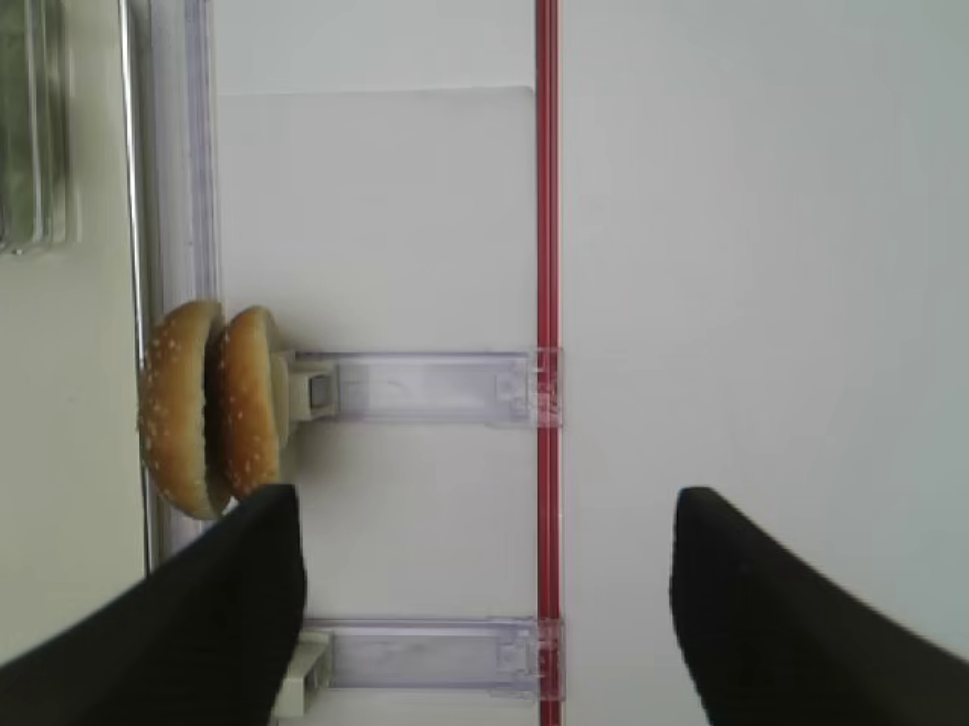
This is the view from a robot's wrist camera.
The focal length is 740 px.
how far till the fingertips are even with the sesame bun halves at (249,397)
15.0 centimeters
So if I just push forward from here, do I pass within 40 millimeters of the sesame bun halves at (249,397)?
no
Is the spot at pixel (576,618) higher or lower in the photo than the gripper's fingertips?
lower
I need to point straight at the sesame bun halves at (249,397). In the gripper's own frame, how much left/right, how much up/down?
left: 8.8 centimeters, then down: 4.7 centimeters
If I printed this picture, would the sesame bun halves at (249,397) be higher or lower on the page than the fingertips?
higher
